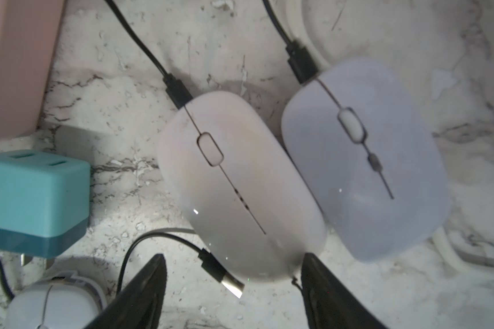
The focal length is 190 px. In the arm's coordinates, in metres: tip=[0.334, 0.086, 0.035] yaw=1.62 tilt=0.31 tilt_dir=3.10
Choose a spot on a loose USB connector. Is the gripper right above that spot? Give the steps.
Loose USB connector: pixel (227, 280)
Where the gripper would land: (229, 266)
Gap right in the picture ≈ -0.001 m
Gap up in the picture ≈ -0.014 m
Picture right, in the arm's axes = (cos(yaw), sin(yaw)) = (cos(1.62), sin(1.62)) = (-0.049, 0.999)
Picture up, in the arm's axes = (-sin(yaw), cos(yaw)) = (-0.999, -0.049)
Move = gap right * picture right + gap up * picture up = -0.001 * (-0.049, 0.999) + (-0.014) * (-0.999, -0.049) = (0.014, 0.000) m
New position = tip + move = (0.334, 0.086) + (0.014, 0.000) = (0.348, 0.086) m
Length of the move = sqrt(0.014^2 + 0.000^2) = 0.014 m
Lined up (within 0.02 m)? 0.014 < 0.02, so yes
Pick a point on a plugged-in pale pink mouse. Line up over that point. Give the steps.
Plugged-in pale pink mouse: pixel (237, 188)
Where the gripper would land: (229, 266)
Gap right in the picture ≈ 0.004 m
Gap up in the picture ≈ 0.037 m
Picture right, in the arm's axes = (cos(yaw), sin(yaw)) = (cos(1.62), sin(1.62)) = (-0.049, 0.999)
Picture up, in the arm's axes = (-sin(yaw), cos(yaw)) = (-0.999, -0.049)
Move = gap right * picture right + gap up * picture up = 0.004 * (-0.049, 0.999) + 0.037 * (-0.999, -0.049) = (-0.037, 0.002) m
New position = tip + move = (0.334, 0.086) + (-0.037, 0.002) = (0.297, 0.088) m
Length of the move = sqrt((-0.037)^2 + 0.002^2) = 0.037 m
Lined up already (within 0.02 m)? 0.037 >= 0.02, so no
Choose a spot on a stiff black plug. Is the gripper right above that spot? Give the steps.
Stiff black plug: pixel (178, 89)
Where the gripper would land: (229, 266)
Gap right in the picture ≈ -0.027 m
Gap up in the picture ≈ 0.081 m
Picture right, in the arm's axes = (cos(yaw), sin(yaw)) = (cos(1.62), sin(1.62)) = (-0.049, 0.999)
Picture up, in the arm's axes = (-sin(yaw), cos(yaw)) = (-0.999, -0.049)
Move = gap right * picture right + gap up * picture up = -0.027 * (-0.049, 0.999) + 0.081 * (-0.999, -0.049) = (-0.080, -0.031) m
New position = tip + move = (0.334, 0.086) + (-0.080, -0.031) = (0.254, 0.055) m
Length of the move = sqrt((-0.080)^2 + (-0.031)^2) = 0.086 m
Lined up (within 0.02 m)? 0.086 >= 0.02, so no
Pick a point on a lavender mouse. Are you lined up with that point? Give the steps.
Lavender mouse: pixel (366, 158)
Where the gripper would land: (229, 266)
Gap right in the picture ≈ 0.064 m
Gap up in the picture ≈ 0.050 m
Picture right, in the arm's axes = (cos(yaw), sin(yaw)) = (cos(1.62), sin(1.62)) = (-0.049, 0.999)
Picture up, in the arm's axes = (-sin(yaw), cos(yaw)) = (-0.999, -0.049)
Move = gap right * picture right + gap up * picture up = 0.064 * (-0.049, 0.999) + 0.050 * (-0.999, -0.049) = (-0.053, 0.061) m
New position = tip + move = (0.334, 0.086) + (-0.053, 0.061) = (0.281, 0.147) m
Length of the move = sqrt((-0.053)^2 + 0.061^2) = 0.081 m
Lined up (within 0.02 m)? 0.081 >= 0.02, so no
